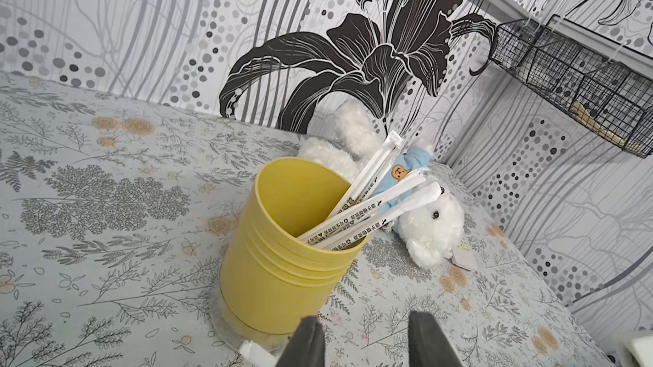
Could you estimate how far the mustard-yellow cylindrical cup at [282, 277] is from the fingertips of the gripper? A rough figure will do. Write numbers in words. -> two hundred one millimetres
